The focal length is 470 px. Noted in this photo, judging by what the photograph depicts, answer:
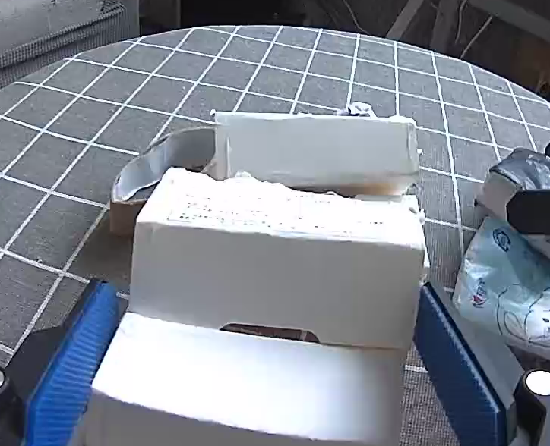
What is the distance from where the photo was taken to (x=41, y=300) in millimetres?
162

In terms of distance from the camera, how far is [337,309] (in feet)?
0.38

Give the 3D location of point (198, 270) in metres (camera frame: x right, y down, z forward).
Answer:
(-0.019, 0.012, 0.117)

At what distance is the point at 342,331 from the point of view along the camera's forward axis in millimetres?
116

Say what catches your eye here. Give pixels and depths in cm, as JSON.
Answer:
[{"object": "torn white carton", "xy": [258, 306], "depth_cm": 11.6}]

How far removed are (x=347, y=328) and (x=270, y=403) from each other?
0.091ft

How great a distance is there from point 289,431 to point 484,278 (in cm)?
10.7

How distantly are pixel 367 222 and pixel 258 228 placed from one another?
0.095 feet

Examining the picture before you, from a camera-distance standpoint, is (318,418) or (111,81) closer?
(318,418)

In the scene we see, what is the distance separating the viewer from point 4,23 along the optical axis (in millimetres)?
743

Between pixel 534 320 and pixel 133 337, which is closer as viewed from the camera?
pixel 133 337

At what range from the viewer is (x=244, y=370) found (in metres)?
0.11

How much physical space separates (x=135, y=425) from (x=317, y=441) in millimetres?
42

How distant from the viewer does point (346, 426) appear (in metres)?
0.10

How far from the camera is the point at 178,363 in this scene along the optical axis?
0.11m

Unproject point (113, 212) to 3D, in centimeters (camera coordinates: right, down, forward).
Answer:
(-6.5, -0.3, 18.0)

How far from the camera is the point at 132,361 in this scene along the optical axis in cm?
10.5

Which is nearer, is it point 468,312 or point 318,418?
point 318,418
